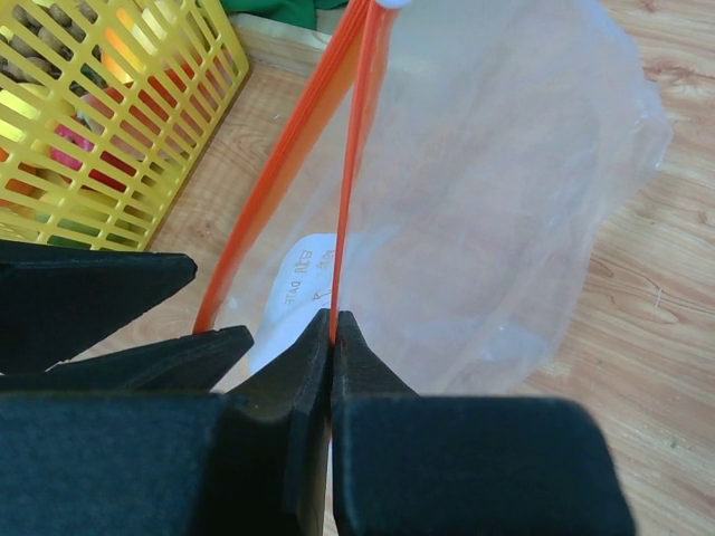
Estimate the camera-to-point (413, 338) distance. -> 34.6 cm.
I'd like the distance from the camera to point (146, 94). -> 35.4 cm.
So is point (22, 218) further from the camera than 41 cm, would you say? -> No.
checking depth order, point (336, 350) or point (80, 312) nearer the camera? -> Point (336, 350).
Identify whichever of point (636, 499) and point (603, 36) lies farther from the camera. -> Point (603, 36).
